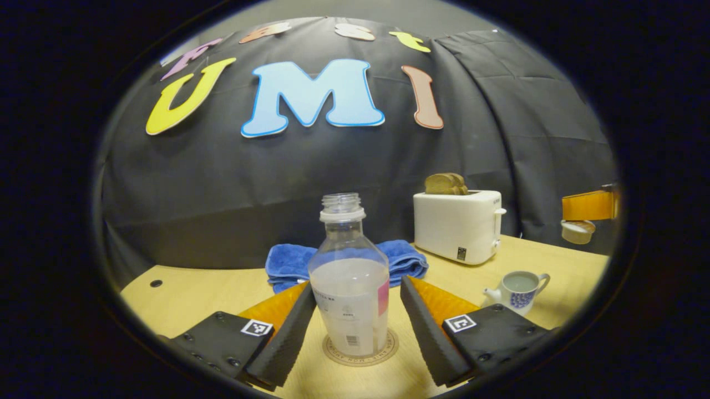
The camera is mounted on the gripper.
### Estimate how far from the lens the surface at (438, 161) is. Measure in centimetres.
47.5 cm

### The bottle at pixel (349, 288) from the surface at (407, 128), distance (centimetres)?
47.1 cm

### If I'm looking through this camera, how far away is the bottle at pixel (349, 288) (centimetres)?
10.8 cm

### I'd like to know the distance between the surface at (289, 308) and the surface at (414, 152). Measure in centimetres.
47.5 cm

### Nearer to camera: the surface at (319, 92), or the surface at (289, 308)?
The surface at (289, 308)

